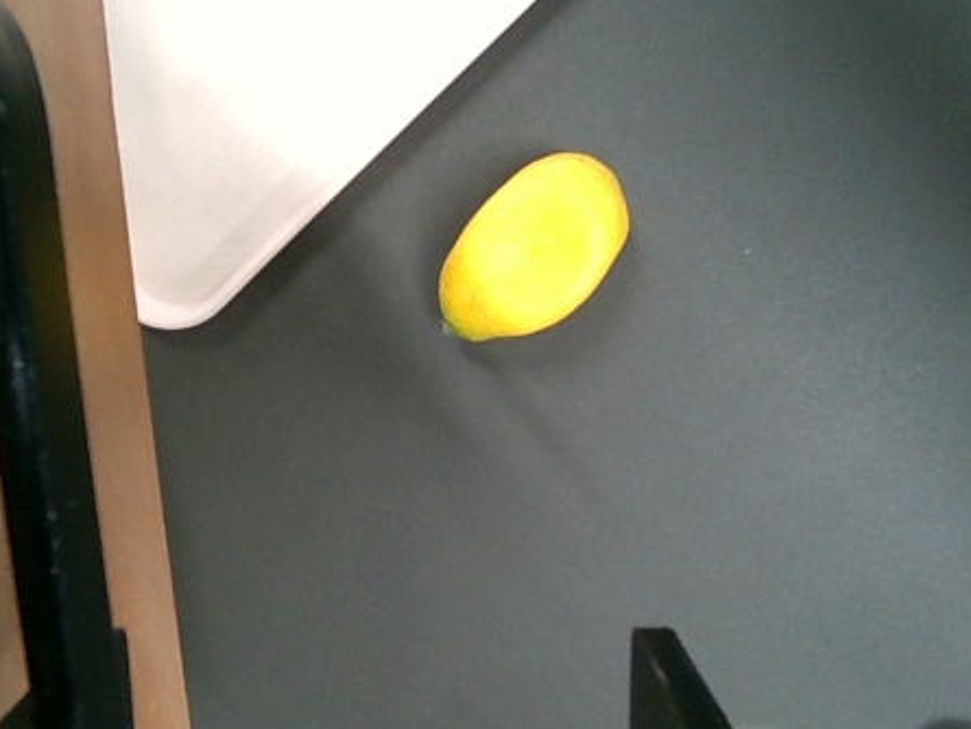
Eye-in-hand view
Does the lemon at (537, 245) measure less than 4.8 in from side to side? Yes.
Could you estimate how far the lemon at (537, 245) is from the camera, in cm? 32 cm.
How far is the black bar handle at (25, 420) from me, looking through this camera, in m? 0.10 m.
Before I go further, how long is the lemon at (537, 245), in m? 0.09 m.
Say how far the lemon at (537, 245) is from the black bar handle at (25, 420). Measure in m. 0.23 m.
